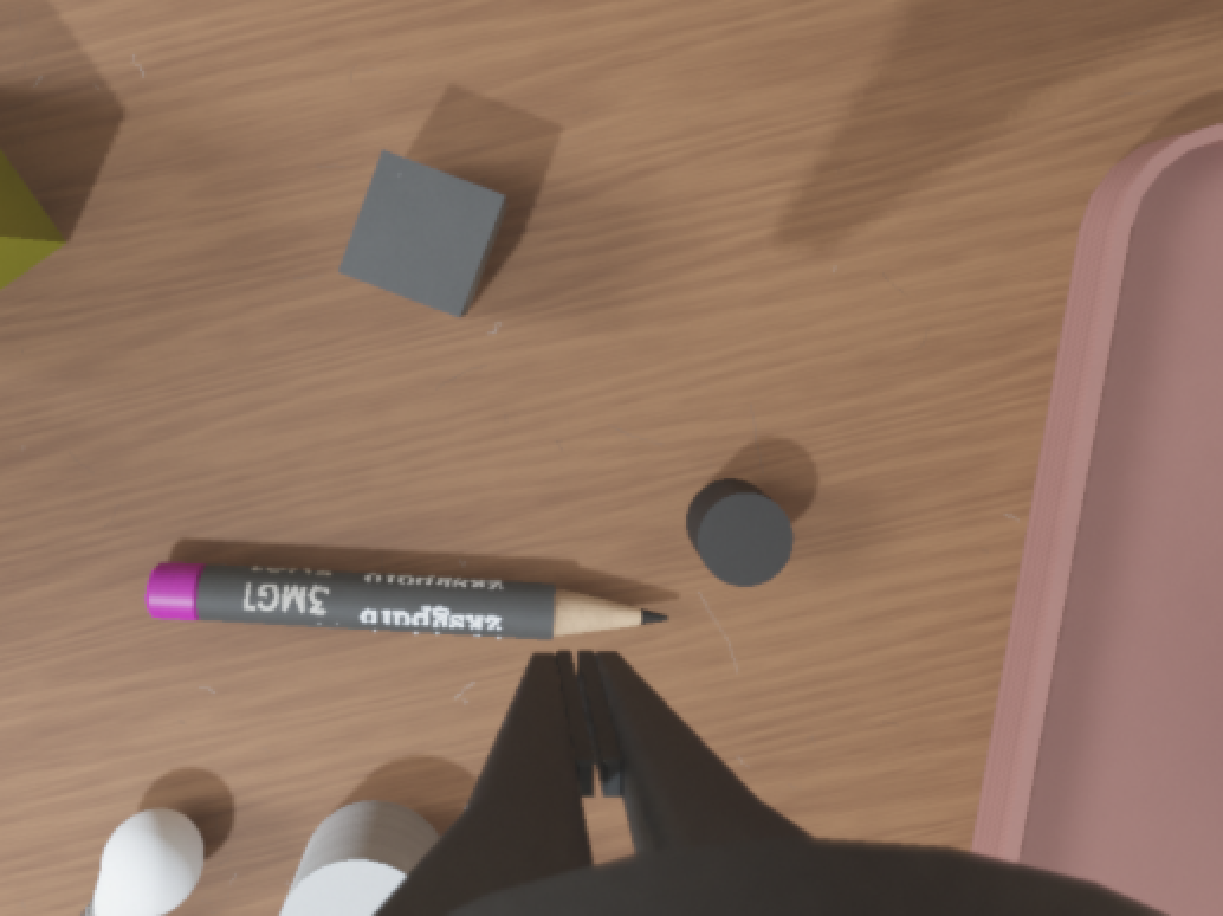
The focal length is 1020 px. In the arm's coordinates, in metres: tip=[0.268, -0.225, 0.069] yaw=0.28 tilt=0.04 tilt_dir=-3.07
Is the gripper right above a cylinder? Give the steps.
Cylinder: at (358, 860)
Going straight down, the gripper lands at: (555, 509)
Offset right in the picture ≈ -0.043 m
Offset up in the picture ≈ -0.069 m
Picture right, in the arm's axes = (cos(yaw), sin(yaw)) = (cos(0.28), sin(0.28)) = (0.961, 0.276)
Picture up, in the arm's axes = (-sin(yaw), cos(yaw)) = (-0.276, 0.961)
Move = offset right · picture right + offset up · picture up = -0.043 · (0.961, 0.276) + (-0.069) · (-0.276, 0.961) = (-0.022, -0.078) m
Goal = tip + move = (0.268, -0.225) + (-0.022, -0.078) = (0.246, -0.303) m
Distance to move = √((-0.022)² + (-0.078)²) = 0.081 m
Lined up (within 0.02 m)? 0.081 ≥ 0.02, so no
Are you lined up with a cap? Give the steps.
Cap: at (739, 533)
Going straight down, the gripper lands at: (555, 509)
Offset right in the picture ≈ 0.039 m
Offset up in the picture ≈ -0.002 m
Picture right, in the arm's axes = (cos(yaw), sin(yaw)) = (cos(0.28), sin(0.28)) = (0.961, 0.276)
Picture up, in the arm's axes = (-sin(yaw), cos(yaw)) = (-0.276, 0.961)
Move = offset right · picture right + offset up · picture up = 0.039 · (0.961, 0.276) + (-0.002) · (-0.276, 0.961) = (0.038, 0.009) m
Goal = tip + move = (0.268, -0.225) + (0.038, 0.009) = (0.306, -0.216) m
Distance to move = √(0.038² + 0.009²) = 0.039 m
Lined up (within 0.02 m)? 0.039 ≥ 0.02, so no
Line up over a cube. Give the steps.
Cube: at (424, 235)
Going straight down, the gripper lands at: (555, 509)
Offset right in the picture ≈ -0.027 m
Offset up in the picture ≈ 0.062 m
Picture right, in the arm's axes = (cos(yaw), sin(yaw)) = (cos(0.28), sin(0.28)) = (0.961, 0.276)
Picture up, in the arm's axes = (-sin(yaw), cos(yaw)) = (-0.276, 0.961)
Move = offset right · picture right + offset up · picture up = -0.027 · (0.961, 0.276) + 0.062 · (-0.276, 0.961) = (-0.043, 0.052) m
Goal = tip + move = (0.268, -0.225) + (-0.043, 0.052) = (0.225, -0.173) m
Distance to move = √((-0.043)² + 0.052²) = 0.067 m
Lined up before the move (within 0.02 m)? 0.067 ≥ 0.02, so no
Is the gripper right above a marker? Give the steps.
Marker: at (382, 602)
Going straight down, the gripper lands at: (555, 509)
Offset right in the picture ≈ -0.038 m
Offset up in the picture ≈ -0.018 m
Picture right, in the arm's axes = (cos(yaw), sin(yaw)) = (cos(0.28), sin(0.28)) = (0.961, 0.276)
Picture up, in the arm's axes = (-sin(yaw), cos(yaw)) = (-0.276, 0.961)
Move = offset right · picture right + offset up · picture up = -0.038 · (0.961, 0.276) + (-0.018) · (-0.276, 0.961) = (-0.032, -0.028) m
Goal = tip + move = (0.268, -0.225) + (-0.032, -0.028) = (0.236, -0.253) m
Distance to move = √((-0.032)² + (-0.028)²) = 0.043 m
Lined up (within 0.02 m)? 0.043 ≥ 0.02, so no
